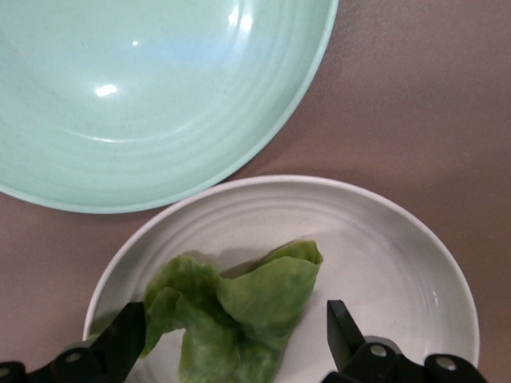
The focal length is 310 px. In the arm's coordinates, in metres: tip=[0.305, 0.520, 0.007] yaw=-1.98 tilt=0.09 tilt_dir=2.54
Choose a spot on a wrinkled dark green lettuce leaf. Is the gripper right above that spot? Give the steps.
Wrinkled dark green lettuce leaf: at (240, 321)
Where the gripper would land: (237, 305)
Offset right in the image ≈ 0.003 m
Offset up in the image ≈ 0.003 m
Image right, in the arm's axes = (cos(yaw), sin(yaw)) = (cos(-1.98), sin(-1.98)) = (-0.398, -0.917)
Image up, in the arm's axes = (-sin(yaw), cos(yaw)) = (0.917, -0.398)
Move = offset right × image right + offset up × image up = 0.003 × (-0.398, -0.917) + 0.003 × (0.917, -0.398) = (0.002, -0.004) m
New position = tip + move = (0.305, 0.520) + (0.002, -0.004) = (0.307, 0.516) m
Distance to move = √(0.002² + (-0.004)²) = 0.004 m
Lined up (within 0.02 m)? 0.004 < 0.02, so yes
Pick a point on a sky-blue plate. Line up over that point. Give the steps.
Sky-blue plate: at (136, 103)
Where the gripper would land: (237, 305)
Offset right in the image ≈ -0.045 m
Offset up in the image ≈ 0.105 m
Image right, in the arm's axes = (cos(yaw), sin(yaw)) = (cos(-1.98), sin(-1.98)) = (-0.398, -0.917)
Image up, in the arm's axes = (-sin(yaw), cos(yaw)) = (0.917, -0.398)
Move = offset right × image right + offset up × image up = -0.045 × (-0.398, -0.917) + 0.105 × (0.917, -0.398) = (0.114, -0.001) m
New position = tip + move = (0.305, 0.520) + (0.114, -0.001) = (0.419, 0.519) m
Distance to move = √(0.114² + (-0.001)²) = 0.114 m
Already lined up (within 0.02 m)? 0.114 ≥ 0.02, so no
